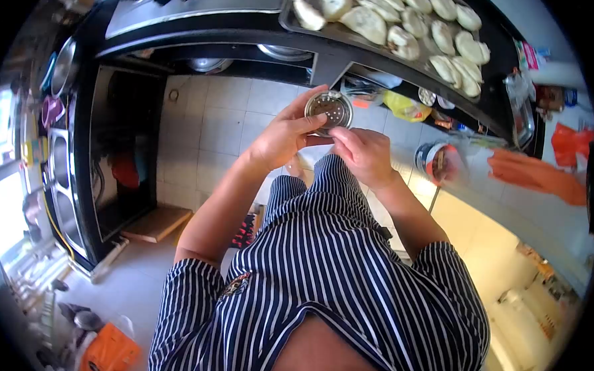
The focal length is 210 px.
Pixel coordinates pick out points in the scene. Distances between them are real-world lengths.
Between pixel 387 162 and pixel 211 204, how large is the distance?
0.301m

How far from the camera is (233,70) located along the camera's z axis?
1.037 metres

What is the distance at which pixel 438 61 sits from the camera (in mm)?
373

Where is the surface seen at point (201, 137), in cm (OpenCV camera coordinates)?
(-64.0, -32.6, 125.2)

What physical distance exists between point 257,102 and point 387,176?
1068 mm

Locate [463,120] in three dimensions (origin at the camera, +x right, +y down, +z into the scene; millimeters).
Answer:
(982, -380, 858)

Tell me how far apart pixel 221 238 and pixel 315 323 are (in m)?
0.216

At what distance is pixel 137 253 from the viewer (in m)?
0.911

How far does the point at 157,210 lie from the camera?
134.5 centimetres

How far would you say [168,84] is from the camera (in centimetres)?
109.4

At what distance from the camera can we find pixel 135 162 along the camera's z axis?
3.529ft

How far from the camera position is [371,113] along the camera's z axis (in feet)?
3.877

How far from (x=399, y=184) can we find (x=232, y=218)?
294mm

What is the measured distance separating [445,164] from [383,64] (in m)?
0.940

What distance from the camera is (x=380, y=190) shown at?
33.8cm

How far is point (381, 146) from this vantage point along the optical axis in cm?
30.7

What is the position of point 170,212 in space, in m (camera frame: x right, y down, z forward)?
(-0.995, 0.216, 1.380)
